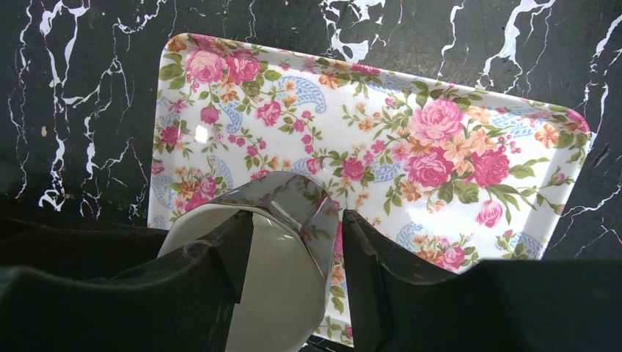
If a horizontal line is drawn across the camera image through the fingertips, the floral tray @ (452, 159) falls above it.
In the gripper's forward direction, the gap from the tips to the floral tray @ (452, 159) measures 0.07 metres.
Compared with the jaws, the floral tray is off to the right.
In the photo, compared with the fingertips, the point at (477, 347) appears lower.
